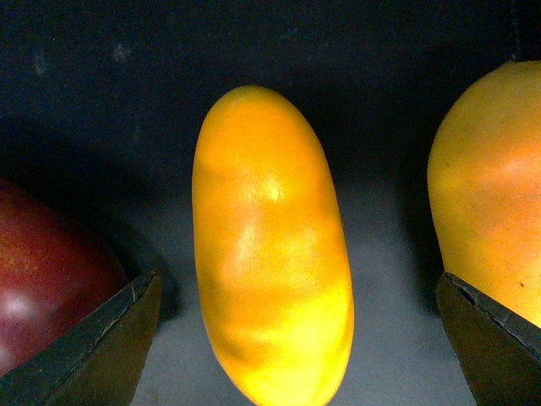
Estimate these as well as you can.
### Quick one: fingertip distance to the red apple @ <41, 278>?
The gap is 8.2 cm.

